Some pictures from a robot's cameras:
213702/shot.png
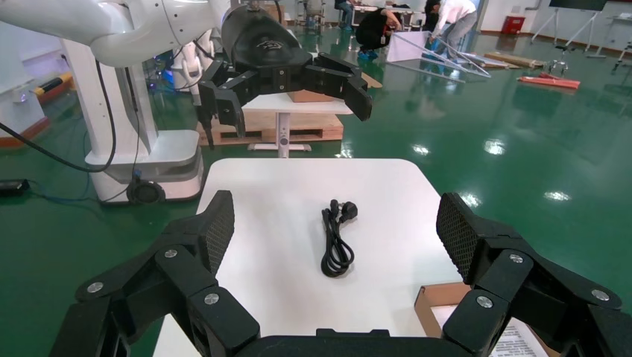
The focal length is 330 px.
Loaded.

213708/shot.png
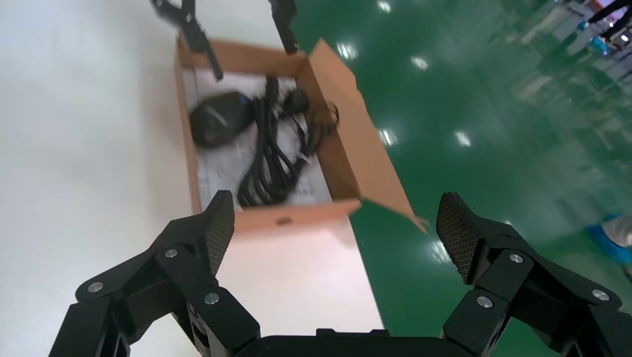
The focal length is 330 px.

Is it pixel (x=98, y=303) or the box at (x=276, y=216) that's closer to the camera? pixel (x=98, y=303)
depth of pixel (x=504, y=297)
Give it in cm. 8.5 centimeters
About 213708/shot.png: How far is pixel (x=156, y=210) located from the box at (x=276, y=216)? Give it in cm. 11.3 centimeters
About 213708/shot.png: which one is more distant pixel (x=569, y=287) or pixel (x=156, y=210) pixel (x=156, y=210)
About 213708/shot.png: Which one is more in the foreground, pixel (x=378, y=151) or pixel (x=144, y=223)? pixel (x=144, y=223)
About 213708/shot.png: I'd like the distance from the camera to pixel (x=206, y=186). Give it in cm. 33.7 centimeters
